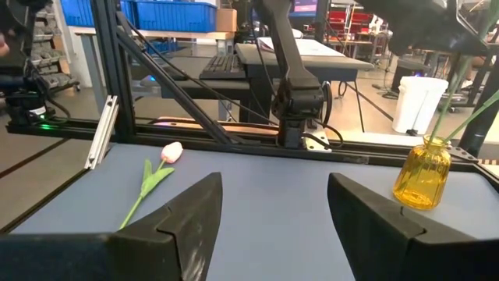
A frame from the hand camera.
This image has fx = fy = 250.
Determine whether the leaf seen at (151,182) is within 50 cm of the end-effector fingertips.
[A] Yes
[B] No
[A] Yes
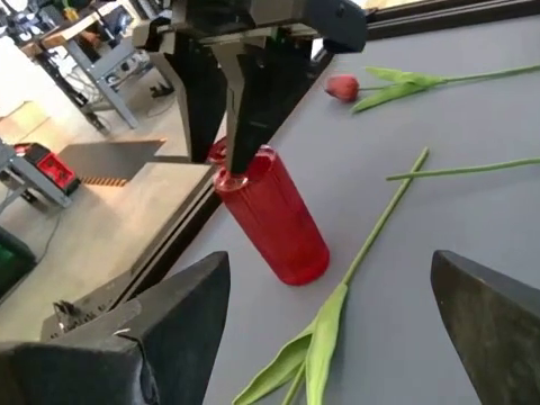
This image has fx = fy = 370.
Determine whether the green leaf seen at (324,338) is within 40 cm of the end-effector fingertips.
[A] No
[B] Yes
[B] Yes
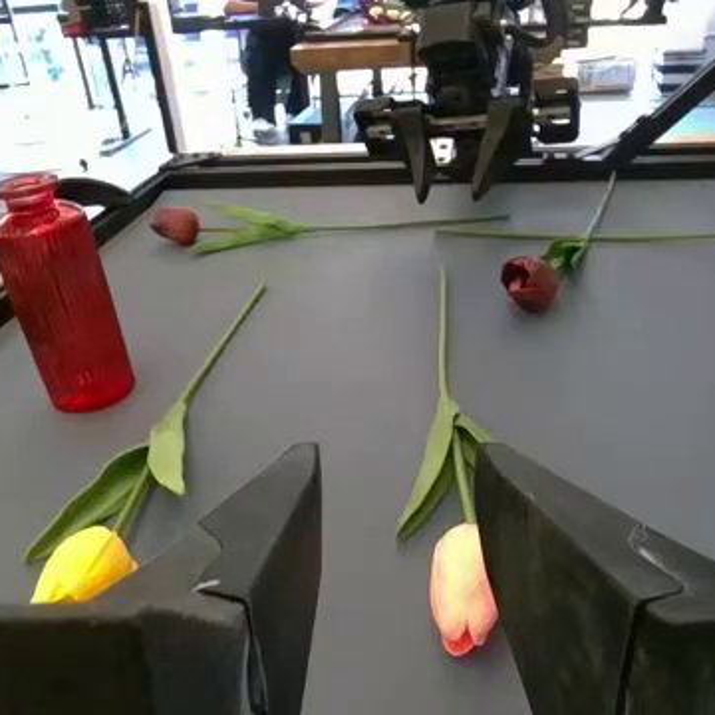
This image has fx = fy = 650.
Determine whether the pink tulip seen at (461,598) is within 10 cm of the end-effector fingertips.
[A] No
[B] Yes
[A] No
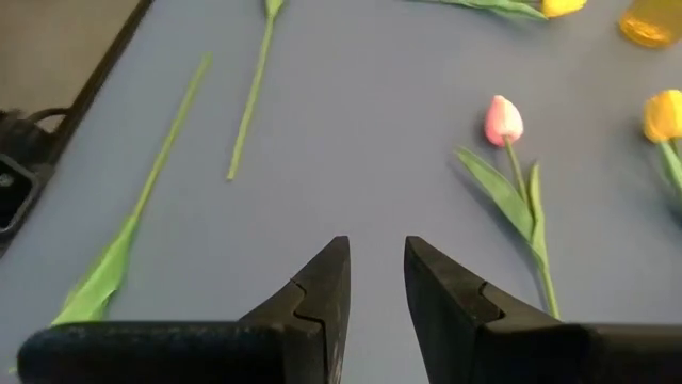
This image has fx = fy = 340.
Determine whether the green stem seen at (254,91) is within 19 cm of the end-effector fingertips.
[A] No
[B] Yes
[A] No
